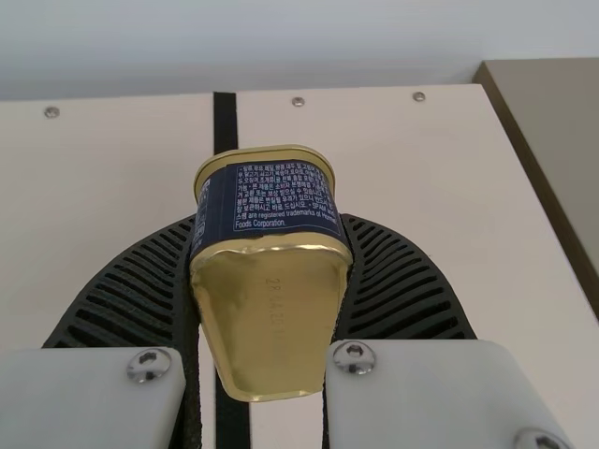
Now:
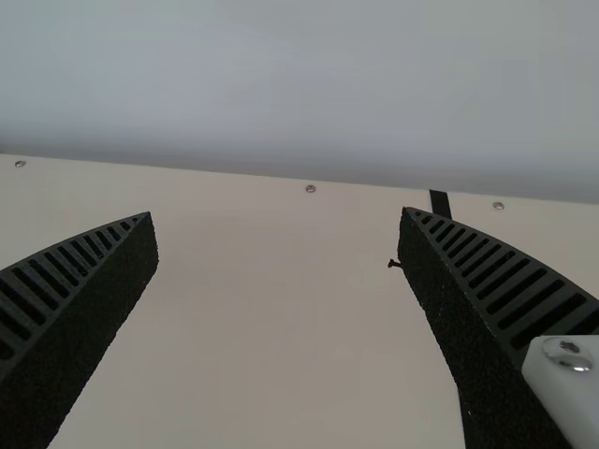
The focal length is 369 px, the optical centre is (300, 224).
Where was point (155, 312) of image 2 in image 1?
out of view
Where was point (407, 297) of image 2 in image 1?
hidden
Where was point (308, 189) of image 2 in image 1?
[47, 113]
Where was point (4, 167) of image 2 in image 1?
out of view
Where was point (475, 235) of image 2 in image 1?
on the gripper
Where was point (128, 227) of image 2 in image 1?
on the gripper
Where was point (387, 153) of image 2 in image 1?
[158, 48]
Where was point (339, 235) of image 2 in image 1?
[83, 171]
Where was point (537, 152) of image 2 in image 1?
[344, 27]
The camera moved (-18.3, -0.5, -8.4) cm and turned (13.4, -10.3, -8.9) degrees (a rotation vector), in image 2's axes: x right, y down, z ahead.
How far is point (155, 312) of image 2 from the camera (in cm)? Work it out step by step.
Match in image 1: out of view, so can't triangulate
Estimated depth ~ 38.7 cm
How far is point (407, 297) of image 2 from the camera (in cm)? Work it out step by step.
Match in image 1: hidden, so can't triangulate
Estimated depth ~ 40.1 cm
